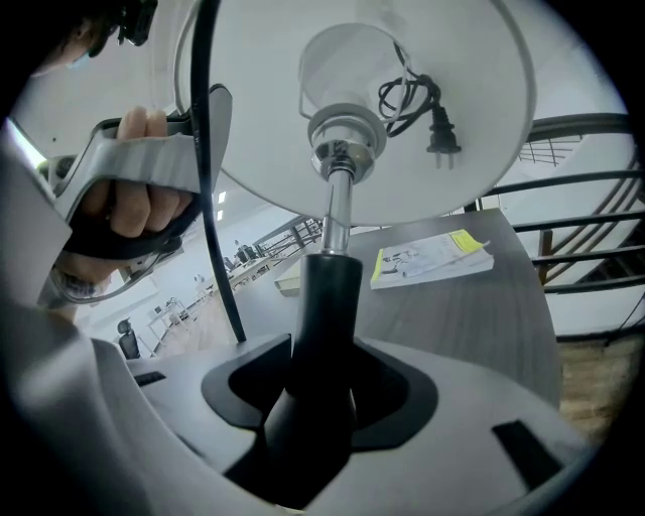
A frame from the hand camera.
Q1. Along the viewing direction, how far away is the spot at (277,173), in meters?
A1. 0.139 meters

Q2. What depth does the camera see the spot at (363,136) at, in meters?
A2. 0.096 meters

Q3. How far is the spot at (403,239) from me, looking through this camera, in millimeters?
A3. 517 millimeters

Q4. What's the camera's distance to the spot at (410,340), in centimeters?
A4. 19.5 centimeters

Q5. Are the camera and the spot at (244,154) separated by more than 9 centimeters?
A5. yes

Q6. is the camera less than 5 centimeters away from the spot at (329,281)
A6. no

